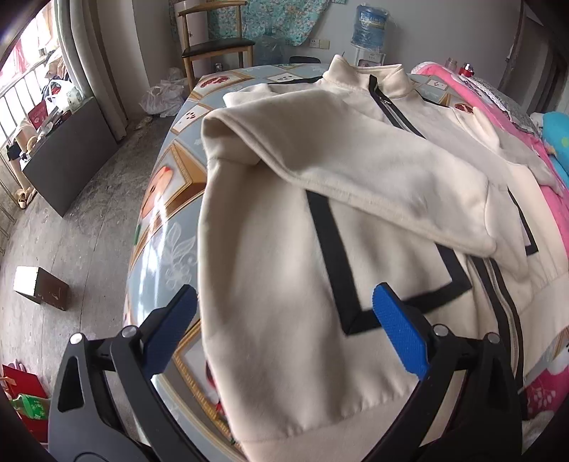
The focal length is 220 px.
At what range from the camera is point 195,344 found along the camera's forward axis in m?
0.12

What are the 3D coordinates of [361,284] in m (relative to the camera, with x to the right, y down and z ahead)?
(0.050, 0.039, 0.134)

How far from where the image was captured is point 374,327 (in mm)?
120

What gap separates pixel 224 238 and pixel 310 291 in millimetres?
67

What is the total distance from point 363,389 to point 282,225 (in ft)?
0.42

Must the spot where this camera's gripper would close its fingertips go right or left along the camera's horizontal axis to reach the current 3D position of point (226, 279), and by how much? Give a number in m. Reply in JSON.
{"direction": "left", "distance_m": 0.038}

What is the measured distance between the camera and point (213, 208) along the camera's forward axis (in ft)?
0.48

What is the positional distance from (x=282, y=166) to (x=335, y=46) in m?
2.00

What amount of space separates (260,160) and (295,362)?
163 millimetres

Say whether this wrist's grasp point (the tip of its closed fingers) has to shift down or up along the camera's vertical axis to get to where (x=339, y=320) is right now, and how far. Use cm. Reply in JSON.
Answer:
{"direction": "down", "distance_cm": 2.4}

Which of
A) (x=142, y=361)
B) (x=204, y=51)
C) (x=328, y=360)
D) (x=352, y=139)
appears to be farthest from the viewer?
(x=204, y=51)

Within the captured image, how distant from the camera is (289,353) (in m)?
0.11

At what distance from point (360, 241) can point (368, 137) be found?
0.14 metres

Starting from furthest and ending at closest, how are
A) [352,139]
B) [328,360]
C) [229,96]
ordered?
[229,96] → [352,139] → [328,360]

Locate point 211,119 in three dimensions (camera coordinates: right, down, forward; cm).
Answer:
(-6.0, -8.5, 15.3)

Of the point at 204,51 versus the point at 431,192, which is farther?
the point at 204,51

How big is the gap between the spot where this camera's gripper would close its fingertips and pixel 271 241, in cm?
3.4

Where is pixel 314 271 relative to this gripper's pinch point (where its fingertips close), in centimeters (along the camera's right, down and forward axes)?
(1.9, -0.5, 0.8)

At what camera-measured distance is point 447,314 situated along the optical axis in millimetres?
120

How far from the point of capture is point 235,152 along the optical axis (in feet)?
0.56

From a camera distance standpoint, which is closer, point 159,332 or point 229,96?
point 159,332

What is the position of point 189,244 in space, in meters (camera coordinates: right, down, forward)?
(-0.077, 0.015, 0.162)

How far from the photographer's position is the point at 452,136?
24.8 centimetres

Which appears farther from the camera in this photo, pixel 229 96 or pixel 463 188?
pixel 229 96

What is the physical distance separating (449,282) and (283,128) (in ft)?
0.64

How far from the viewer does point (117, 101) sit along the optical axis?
38.14 inches

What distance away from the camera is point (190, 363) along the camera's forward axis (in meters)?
0.11
